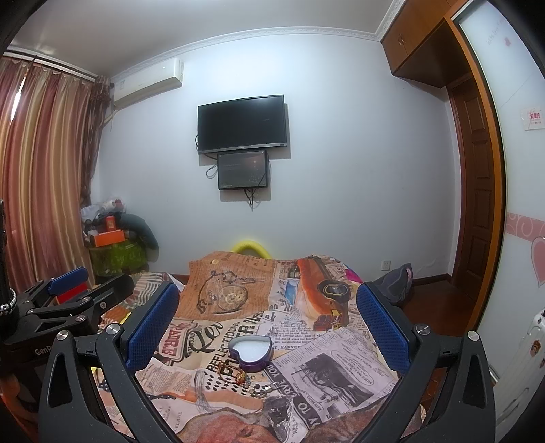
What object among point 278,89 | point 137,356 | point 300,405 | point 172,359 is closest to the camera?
point 137,356

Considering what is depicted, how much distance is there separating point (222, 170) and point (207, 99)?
2.336 ft

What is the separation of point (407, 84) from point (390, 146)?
0.756 m

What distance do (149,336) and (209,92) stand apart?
1.980 metres

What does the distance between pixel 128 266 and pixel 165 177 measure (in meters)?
0.865

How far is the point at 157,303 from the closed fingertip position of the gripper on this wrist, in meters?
0.068

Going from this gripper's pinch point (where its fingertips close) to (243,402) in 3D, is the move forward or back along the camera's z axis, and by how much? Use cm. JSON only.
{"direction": "forward", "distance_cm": 13.6}

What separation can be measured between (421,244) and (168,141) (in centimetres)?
254.2

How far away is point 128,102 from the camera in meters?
1.630

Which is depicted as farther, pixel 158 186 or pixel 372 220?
pixel 158 186

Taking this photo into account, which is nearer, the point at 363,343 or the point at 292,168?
the point at 363,343

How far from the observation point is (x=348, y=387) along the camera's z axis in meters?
0.283

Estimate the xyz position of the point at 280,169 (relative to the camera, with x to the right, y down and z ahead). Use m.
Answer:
(0.113, -0.436, 1.616)

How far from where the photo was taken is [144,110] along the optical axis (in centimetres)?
164.8

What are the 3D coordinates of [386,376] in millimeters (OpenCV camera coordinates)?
(237, 297, 281)

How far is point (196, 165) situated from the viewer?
1.684 meters

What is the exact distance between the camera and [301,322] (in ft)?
1.784

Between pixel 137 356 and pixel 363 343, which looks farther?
pixel 363 343

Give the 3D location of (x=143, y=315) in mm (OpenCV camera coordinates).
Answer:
(-56, 41, 78)

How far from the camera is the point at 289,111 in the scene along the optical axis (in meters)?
1.528

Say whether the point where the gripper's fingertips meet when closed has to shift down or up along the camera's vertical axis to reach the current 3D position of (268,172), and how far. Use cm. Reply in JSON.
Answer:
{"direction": "up", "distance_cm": 43.6}

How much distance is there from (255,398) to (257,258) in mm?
837

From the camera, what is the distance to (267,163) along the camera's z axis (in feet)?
5.139

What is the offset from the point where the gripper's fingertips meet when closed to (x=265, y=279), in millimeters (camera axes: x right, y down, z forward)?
(-3, 197, 754)

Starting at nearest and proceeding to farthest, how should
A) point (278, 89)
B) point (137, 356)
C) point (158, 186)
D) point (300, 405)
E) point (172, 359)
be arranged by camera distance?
point (137, 356) < point (300, 405) < point (172, 359) < point (278, 89) < point (158, 186)

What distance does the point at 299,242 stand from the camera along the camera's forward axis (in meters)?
1.700

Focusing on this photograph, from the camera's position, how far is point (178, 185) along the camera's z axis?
172.7cm
